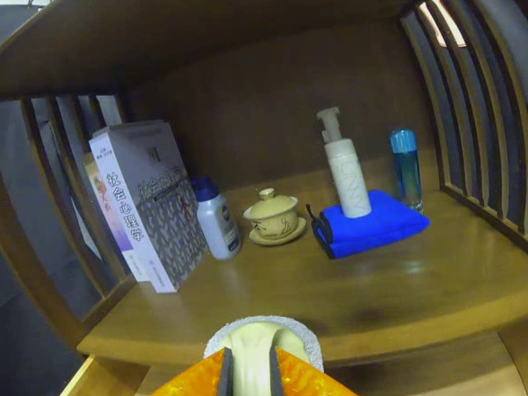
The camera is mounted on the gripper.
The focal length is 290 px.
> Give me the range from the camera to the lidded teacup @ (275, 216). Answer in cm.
39.7 cm
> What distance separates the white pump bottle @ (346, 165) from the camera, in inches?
15.4 in
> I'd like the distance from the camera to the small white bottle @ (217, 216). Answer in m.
0.403 m
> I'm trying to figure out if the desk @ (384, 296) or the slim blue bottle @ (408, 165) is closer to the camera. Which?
the desk
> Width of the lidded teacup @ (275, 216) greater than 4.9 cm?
yes
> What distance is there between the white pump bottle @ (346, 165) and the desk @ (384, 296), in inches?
8.8 in
